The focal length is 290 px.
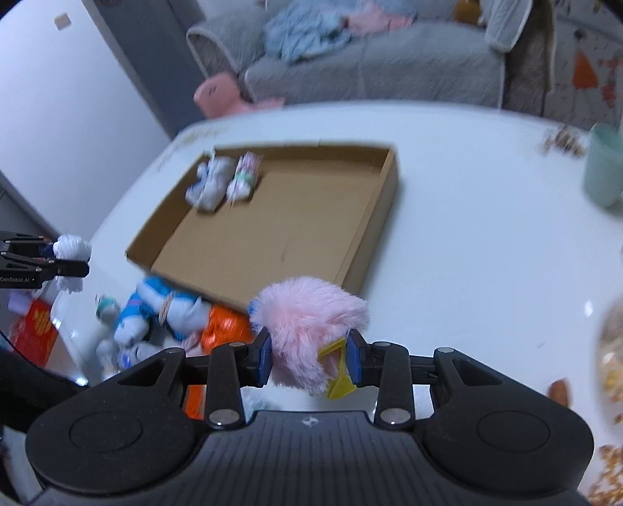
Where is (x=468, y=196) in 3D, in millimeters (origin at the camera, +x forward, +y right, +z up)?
(278, 178, 73)

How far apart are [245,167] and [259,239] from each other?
0.119 meters

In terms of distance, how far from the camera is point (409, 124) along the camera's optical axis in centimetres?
37.7

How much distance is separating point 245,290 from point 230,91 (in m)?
1.118

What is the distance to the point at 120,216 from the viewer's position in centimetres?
51.1

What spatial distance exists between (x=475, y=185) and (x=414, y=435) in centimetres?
31.5

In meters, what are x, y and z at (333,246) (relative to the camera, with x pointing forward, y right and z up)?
(0.288, 0.025, 0.016)

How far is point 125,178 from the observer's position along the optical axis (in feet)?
3.695

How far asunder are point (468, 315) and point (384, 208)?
0.444ft

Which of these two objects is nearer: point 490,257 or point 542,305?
point 542,305

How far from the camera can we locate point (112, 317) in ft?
1.130

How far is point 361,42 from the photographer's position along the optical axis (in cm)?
85.4

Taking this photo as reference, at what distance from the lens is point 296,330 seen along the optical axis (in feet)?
0.381

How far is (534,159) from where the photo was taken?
0.894 ft

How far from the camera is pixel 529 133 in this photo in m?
0.299

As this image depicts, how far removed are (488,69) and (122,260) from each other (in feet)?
3.786

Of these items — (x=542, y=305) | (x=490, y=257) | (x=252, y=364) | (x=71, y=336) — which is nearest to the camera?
(x=252, y=364)

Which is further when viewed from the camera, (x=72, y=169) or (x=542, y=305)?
(x=72, y=169)

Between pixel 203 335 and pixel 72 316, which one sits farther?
pixel 72 316

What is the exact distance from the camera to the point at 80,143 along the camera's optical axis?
0.883 metres

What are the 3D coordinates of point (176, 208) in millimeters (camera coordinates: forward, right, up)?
(383, -193, 79)

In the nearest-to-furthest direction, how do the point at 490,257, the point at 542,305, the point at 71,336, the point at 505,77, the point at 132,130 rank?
1. the point at 542,305
2. the point at 490,257
3. the point at 71,336
4. the point at 505,77
5. the point at 132,130

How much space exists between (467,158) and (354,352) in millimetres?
322
